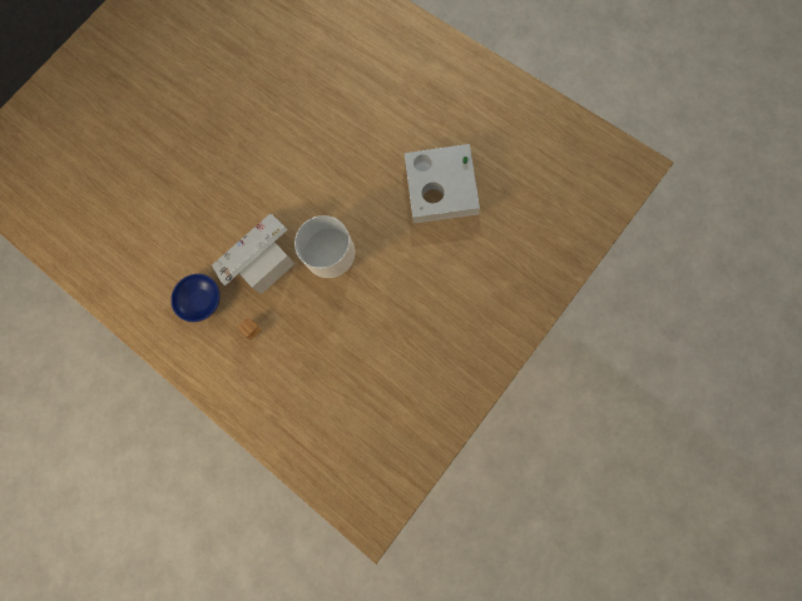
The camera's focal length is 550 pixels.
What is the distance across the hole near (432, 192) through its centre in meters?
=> 0.040 m
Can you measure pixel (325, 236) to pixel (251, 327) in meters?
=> 0.208 m
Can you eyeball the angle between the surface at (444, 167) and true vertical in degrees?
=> 90 deg
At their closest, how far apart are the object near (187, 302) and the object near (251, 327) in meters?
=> 0.053 m
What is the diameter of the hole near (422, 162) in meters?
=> 0.033 m
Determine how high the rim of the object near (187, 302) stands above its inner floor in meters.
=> 0.020 m
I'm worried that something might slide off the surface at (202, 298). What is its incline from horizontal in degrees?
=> 0 deg
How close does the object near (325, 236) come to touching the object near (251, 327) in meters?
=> 0.133 m
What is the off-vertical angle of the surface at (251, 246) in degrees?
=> 50 deg
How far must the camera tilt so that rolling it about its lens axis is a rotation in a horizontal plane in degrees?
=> 14 deg
